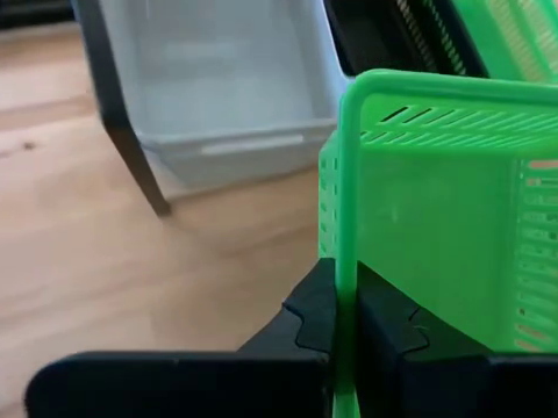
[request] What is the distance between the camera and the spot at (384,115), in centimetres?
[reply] 11.3
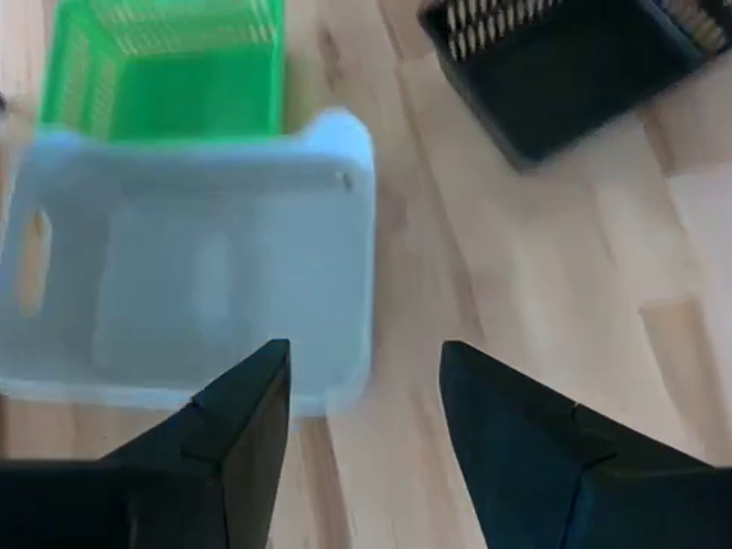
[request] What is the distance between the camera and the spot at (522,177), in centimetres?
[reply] 30.3
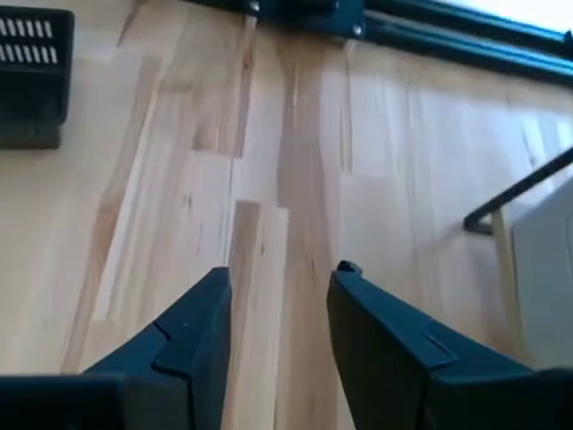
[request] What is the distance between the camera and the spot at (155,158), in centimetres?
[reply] 35.2
